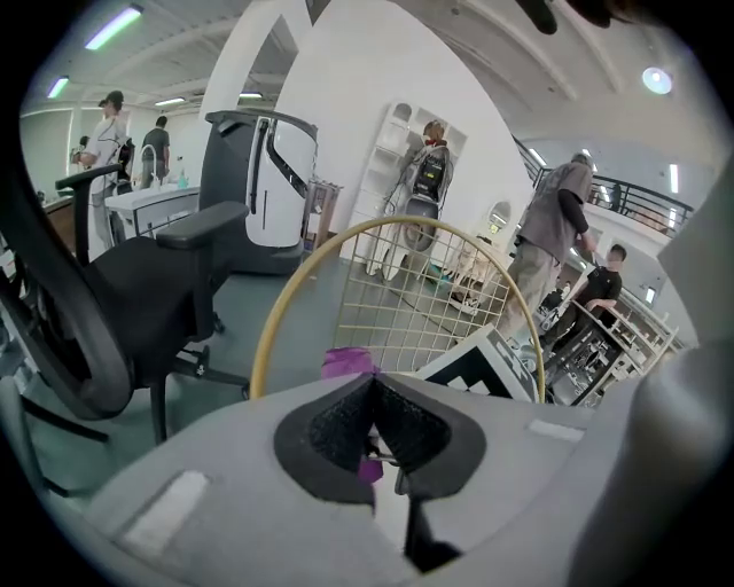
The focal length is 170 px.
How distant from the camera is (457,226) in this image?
222.2cm

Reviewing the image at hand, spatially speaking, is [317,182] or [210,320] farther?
[317,182]

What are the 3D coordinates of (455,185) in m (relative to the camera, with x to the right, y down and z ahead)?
(1.111, -1.362, 1.905)

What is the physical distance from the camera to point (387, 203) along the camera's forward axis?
1404 millimetres

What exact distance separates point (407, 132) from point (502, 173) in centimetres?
158.5

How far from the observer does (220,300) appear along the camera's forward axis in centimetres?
78.7

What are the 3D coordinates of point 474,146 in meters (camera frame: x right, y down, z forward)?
(1.341, -1.857, 1.638)

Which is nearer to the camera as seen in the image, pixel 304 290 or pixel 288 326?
pixel 288 326

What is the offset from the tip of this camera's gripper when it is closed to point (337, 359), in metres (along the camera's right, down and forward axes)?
(-0.048, 0.033, 0.094)

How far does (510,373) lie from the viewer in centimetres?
6.6

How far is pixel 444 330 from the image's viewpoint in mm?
1402

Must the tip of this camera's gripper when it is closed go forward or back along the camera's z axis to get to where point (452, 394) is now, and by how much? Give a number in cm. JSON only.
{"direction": "back", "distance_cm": 3.9}

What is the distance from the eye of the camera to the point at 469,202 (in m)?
2.054

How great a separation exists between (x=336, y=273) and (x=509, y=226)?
9.566 feet

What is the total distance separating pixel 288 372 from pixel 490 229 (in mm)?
3079

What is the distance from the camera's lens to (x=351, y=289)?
139.2 cm

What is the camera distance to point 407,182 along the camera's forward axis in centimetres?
118.3

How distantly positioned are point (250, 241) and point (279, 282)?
12.97 inches

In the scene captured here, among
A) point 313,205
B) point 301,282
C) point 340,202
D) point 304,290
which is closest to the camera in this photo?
point 301,282

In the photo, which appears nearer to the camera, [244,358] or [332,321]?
[244,358]

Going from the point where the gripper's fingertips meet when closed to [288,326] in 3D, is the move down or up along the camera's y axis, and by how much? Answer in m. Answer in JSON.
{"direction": "down", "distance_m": 0.139}

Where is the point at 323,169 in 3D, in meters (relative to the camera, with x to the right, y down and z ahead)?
(-0.514, -1.365, 1.683)

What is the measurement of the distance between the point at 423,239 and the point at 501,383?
1.392 metres

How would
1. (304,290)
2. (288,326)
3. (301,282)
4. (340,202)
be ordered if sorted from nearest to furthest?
(301,282)
(288,326)
(304,290)
(340,202)

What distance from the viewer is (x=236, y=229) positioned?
0.866 metres

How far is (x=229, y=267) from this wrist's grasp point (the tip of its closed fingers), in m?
0.567

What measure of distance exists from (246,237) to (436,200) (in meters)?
1.374
